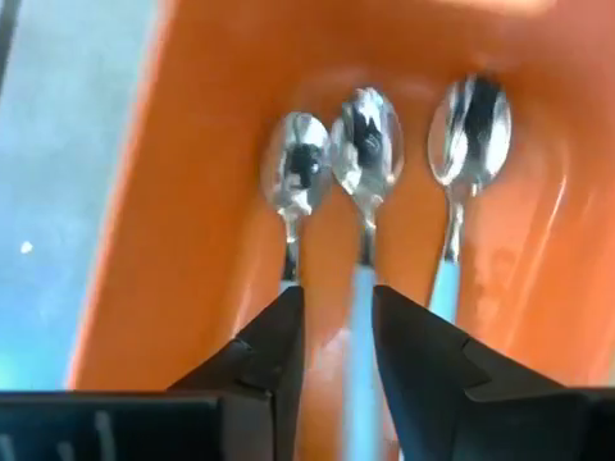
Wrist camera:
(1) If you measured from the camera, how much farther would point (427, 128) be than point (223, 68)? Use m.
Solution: About 0.026 metres.
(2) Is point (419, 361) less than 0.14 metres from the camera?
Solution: Yes.
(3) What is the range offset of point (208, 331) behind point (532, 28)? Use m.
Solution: About 0.054 metres.
